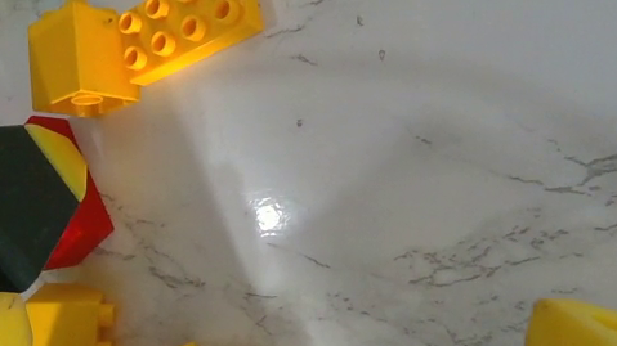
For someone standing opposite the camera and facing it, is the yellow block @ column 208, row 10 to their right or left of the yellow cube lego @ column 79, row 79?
left
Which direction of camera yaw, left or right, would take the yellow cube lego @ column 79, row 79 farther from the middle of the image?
right
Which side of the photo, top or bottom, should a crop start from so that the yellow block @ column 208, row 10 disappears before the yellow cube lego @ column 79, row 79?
top
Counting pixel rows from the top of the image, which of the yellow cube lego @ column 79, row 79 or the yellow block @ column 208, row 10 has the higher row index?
the yellow cube lego
